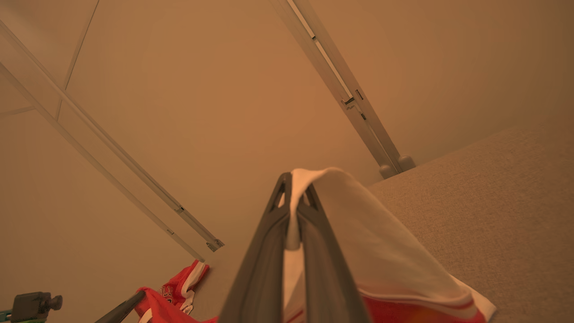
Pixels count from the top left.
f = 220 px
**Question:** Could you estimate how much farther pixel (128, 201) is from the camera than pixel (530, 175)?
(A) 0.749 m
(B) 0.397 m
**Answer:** A

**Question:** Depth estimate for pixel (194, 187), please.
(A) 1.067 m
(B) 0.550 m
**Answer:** A

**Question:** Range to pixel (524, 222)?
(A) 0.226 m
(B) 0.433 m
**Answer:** A

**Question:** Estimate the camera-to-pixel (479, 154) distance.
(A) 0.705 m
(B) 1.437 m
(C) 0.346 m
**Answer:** C

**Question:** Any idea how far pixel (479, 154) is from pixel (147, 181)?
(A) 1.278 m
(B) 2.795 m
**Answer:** A

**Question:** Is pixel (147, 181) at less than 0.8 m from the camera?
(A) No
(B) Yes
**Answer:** A

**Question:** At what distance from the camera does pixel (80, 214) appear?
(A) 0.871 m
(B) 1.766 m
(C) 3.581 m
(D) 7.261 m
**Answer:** A

